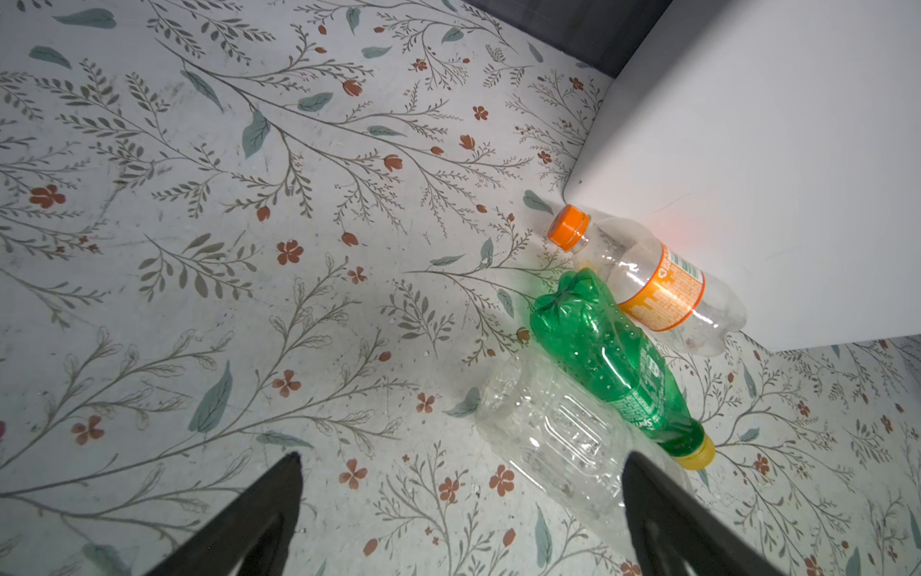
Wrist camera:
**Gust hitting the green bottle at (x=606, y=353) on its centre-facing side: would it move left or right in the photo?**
right

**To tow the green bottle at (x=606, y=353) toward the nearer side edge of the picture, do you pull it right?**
yes

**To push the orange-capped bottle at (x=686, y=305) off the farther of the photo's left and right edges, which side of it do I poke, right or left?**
right

